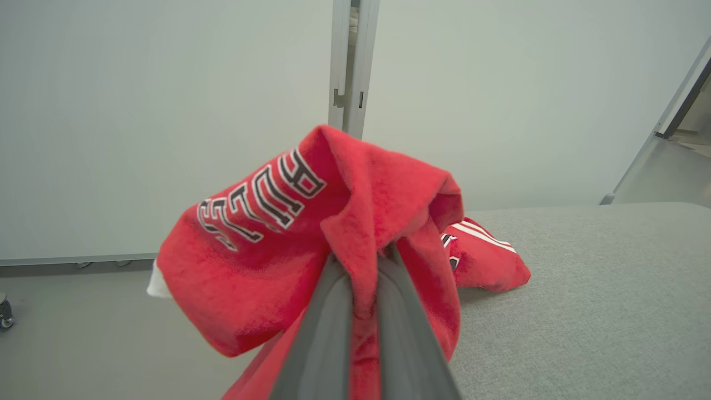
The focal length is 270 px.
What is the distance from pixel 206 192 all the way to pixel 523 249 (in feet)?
2.13

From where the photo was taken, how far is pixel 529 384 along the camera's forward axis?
0.786 ft

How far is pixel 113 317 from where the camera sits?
1.975 feet

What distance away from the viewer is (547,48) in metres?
0.61

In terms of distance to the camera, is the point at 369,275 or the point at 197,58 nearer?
the point at 369,275

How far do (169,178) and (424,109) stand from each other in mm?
605

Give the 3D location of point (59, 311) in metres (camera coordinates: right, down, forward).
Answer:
(-0.682, 0.260, 0.593)

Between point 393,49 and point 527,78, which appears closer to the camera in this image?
point 393,49

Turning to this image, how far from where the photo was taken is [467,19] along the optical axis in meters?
0.55

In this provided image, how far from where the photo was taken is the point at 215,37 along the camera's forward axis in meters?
0.49

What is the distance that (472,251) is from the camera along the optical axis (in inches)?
10.39

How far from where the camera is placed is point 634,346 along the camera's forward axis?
27.5 cm

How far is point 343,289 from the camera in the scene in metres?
0.08

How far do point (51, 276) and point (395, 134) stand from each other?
951 mm

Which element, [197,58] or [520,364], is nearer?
[520,364]

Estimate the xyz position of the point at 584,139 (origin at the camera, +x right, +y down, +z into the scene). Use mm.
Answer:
(669, -175, 775)

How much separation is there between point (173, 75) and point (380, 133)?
1.433 ft
